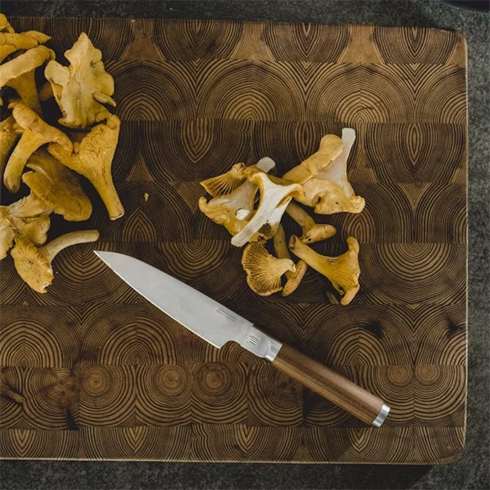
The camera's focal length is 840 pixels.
depth from camera for the wooden knife handle
a. 5208 mm
b. 2559 mm
c. 618 mm
d. 1258 mm
c.
Check whether the distance from the camera to the mushroom cap seen at (81, 85) exceeds 960 mm.
a. No
b. Yes
a.
Estimate how far from the lens the single chanterelle mushroom seen at (95, 161) is.
a. 1143 mm
b. 609 mm
c. 324 mm
d. 2147 mm
b.
Along the viewing direction, how far away is the pile of chanterelle mushrooms seen at (278, 201)?
a. 606 mm
b. 296 mm
a.
For this image, determine the depth of the chef's knife.
a. 616 mm
b. 2862 mm
c. 6167 mm
d. 1328 mm
a.
How far does point (81, 347) lie from the point of view of this shot?
a. 1397 mm
b. 644 mm
b.
Please estimate how far the chef's knife seen at (242, 334) lies from the wooden knife handle seen at (331, 386).
a. 132 mm
b. 229 mm
c. 76 mm
c.
Where along the depth axis is point (211, 282), counting from the camera?
a. 1406 mm
b. 644 mm
c. 295 mm
b.
